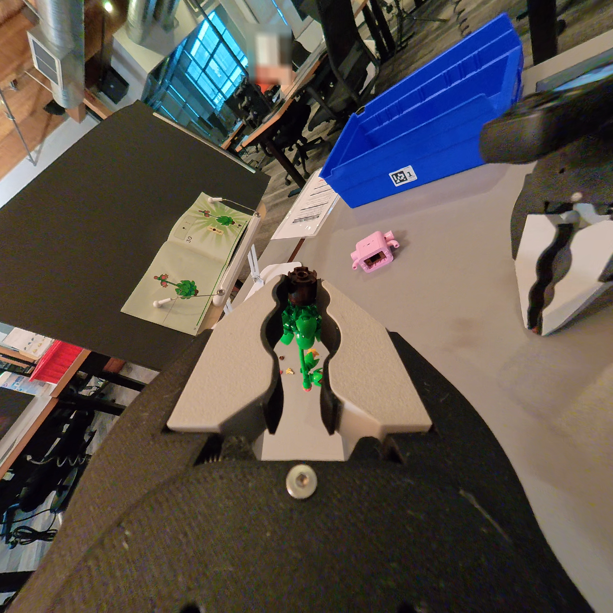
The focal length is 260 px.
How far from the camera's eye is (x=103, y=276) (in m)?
0.359

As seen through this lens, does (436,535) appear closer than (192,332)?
Yes

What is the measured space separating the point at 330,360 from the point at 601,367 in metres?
0.249

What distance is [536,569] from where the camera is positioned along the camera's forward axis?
1.69 inches

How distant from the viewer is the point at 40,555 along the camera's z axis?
2109mm

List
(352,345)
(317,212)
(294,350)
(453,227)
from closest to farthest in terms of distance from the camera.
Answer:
1. (352,345)
2. (453,227)
3. (294,350)
4. (317,212)

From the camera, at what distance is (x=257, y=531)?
0.144 feet

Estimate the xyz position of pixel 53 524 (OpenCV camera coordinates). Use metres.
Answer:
(-2.249, 1.932, 2.283)

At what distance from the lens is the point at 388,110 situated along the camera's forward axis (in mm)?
545

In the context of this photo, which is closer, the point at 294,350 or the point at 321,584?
the point at 321,584

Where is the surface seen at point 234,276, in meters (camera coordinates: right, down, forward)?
(-0.124, -0.051, 0.443)

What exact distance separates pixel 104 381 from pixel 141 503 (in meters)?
4.777

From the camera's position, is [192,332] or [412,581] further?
[192,332]

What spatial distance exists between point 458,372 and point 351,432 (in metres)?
0.240

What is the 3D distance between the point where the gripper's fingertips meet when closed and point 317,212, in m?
0.566

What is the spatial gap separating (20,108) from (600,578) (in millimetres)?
7539

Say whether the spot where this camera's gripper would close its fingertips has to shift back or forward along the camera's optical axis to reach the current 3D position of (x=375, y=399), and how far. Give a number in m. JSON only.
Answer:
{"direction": "back", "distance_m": 0.082}

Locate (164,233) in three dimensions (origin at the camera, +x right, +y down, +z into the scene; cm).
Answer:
(-23.0, -11.8, 41.7)

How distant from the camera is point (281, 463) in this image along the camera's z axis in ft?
0.173

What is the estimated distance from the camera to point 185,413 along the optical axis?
0.218ft

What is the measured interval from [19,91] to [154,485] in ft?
23.682

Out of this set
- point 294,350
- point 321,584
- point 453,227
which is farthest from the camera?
point 294,350

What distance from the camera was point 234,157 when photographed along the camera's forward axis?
1.799ft

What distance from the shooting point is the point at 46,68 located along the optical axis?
351.3cm

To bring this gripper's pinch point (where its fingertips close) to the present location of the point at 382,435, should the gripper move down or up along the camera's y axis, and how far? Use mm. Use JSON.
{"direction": "down", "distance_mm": 46}

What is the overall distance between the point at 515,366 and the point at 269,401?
0.261 metres

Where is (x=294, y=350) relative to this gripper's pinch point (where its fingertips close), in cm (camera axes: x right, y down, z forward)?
(-2.1, 8.9, 28.7)
